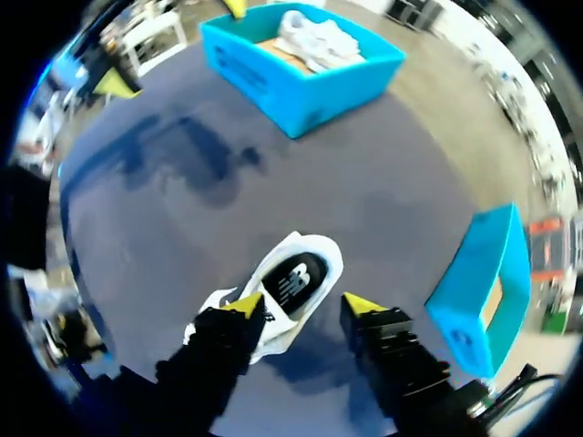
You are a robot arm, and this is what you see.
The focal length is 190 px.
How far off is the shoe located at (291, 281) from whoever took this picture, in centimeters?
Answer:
approx. 24 centimeters
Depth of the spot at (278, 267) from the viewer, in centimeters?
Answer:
approx. 25 centimeters
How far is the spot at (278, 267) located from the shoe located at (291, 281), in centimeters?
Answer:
approx. 3 centimeters
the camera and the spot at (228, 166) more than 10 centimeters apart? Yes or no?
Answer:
yes
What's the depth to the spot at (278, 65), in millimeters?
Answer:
approx. 188 millimeters
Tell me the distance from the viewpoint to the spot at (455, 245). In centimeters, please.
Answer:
approx. 34 centimeters
